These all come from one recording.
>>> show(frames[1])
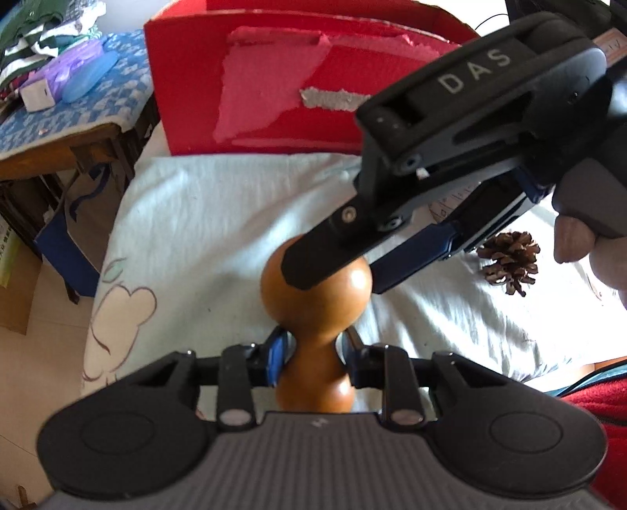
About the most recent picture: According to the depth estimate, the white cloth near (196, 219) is twenty-one centimetres from the camera.
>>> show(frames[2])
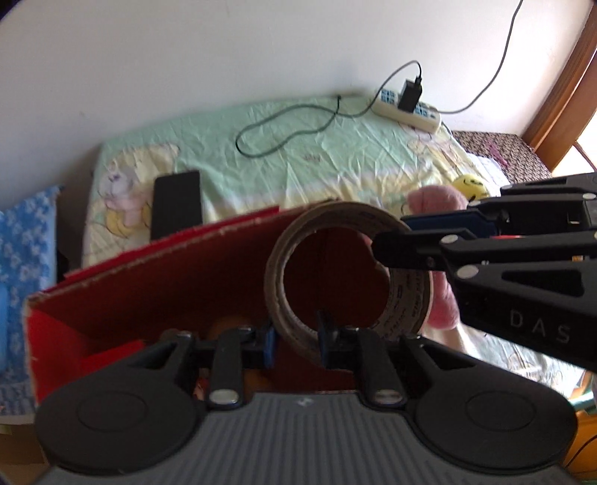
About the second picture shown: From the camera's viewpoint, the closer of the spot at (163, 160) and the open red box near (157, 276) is the open red box near (157, 276).
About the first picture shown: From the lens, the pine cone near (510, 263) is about twenty centimetres away.
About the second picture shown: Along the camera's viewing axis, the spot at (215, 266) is twenty-one centimetres out.
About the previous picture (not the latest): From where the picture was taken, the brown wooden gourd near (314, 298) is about eleven centimetres away.
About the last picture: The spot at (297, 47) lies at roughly forty-one centimetres from the camera.
